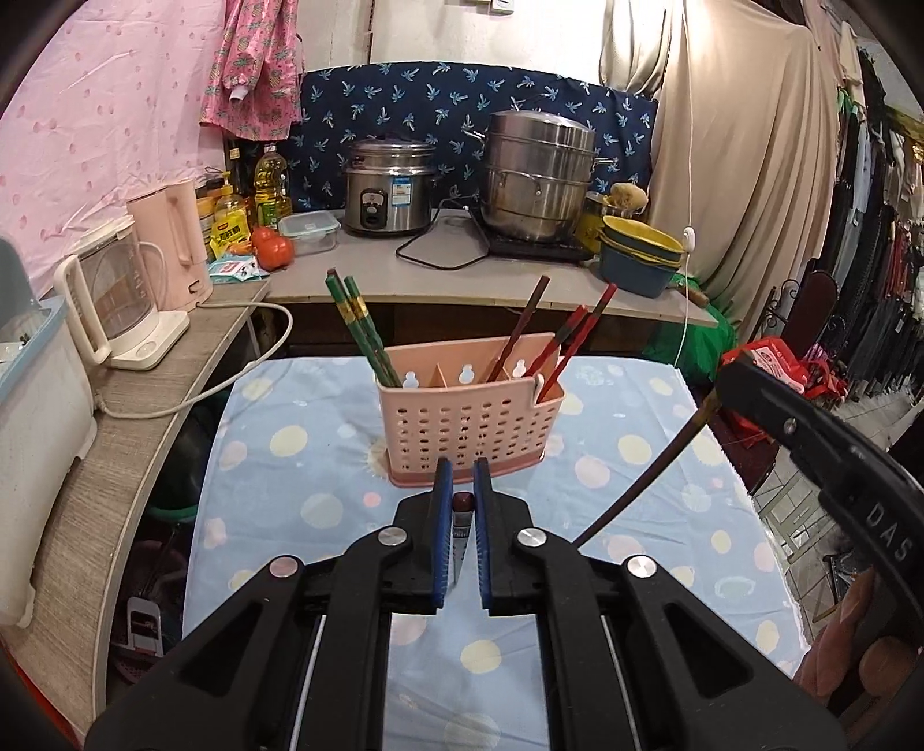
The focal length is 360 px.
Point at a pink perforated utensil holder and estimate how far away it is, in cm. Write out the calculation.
Location: (471, 419)
Edges: (381, 419), (562, 400)
Apparent size = √((562 - 381)² + (419 - 400)²) = 182 px
Real size ≈ 18.0 cm
Distance = focal length × real size / apparent size = 360 × 18.0 / 182 = 35.6 cm
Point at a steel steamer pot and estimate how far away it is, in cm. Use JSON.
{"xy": [537, 177], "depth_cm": 70.7}
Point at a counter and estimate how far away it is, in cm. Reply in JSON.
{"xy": [370, 272], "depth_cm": 71.9}
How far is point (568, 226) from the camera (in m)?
0.84
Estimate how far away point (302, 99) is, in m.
0.79
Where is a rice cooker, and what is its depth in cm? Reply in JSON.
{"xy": [390, 185], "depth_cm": 77.9}
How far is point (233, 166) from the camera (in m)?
0.72
